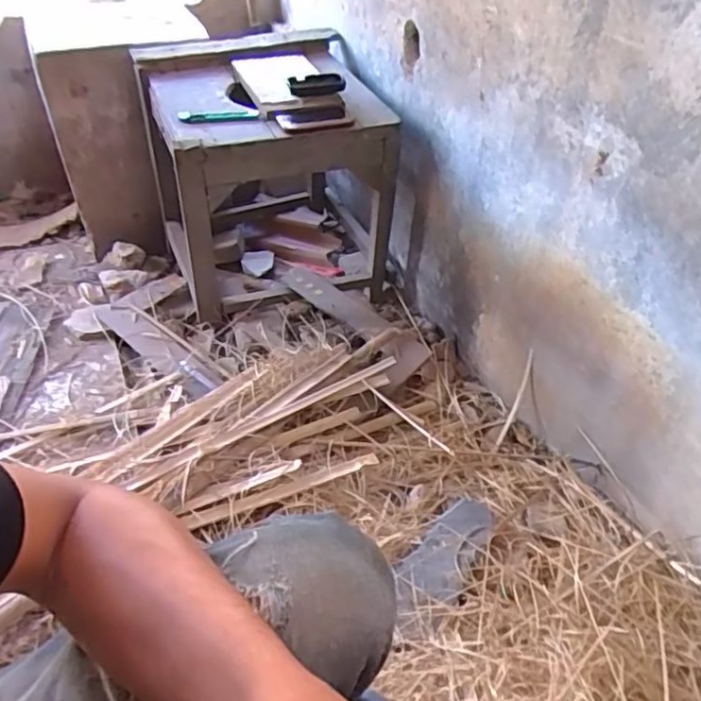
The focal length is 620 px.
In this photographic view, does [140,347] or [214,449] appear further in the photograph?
[140,347]

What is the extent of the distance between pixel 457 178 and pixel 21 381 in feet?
3.049

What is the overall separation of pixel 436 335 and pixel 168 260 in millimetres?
727

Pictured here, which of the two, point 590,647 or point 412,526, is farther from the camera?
point 412,526

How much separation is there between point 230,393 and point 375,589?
0.781m

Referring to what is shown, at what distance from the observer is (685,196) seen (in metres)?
0.711

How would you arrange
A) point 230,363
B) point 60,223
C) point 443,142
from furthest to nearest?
1. point 60,223
2. point 230,363
3. point 443,142

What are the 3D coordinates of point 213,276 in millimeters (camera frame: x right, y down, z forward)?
(-332, -179, 1496)

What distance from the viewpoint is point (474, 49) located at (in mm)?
999

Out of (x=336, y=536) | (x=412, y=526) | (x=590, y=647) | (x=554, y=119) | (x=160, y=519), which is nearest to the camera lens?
(x=160, y=519)

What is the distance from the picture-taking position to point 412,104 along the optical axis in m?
1.190

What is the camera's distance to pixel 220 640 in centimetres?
27.4

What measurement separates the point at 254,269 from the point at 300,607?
1.226 m

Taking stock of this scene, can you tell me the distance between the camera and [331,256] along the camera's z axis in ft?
5.222

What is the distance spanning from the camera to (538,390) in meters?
1.087

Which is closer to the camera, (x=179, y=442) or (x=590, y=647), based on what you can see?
(x=590, y=647)

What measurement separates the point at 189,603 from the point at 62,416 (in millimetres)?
963

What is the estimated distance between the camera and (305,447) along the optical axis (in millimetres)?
1090

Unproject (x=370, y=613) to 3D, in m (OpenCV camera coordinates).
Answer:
(0.012, 0.159, 0.374)

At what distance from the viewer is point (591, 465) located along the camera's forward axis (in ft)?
3.290

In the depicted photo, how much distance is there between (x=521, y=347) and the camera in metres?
1.096

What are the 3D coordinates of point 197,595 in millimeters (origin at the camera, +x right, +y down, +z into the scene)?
(-74, 120, 304)

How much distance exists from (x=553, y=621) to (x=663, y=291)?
1.459 ft
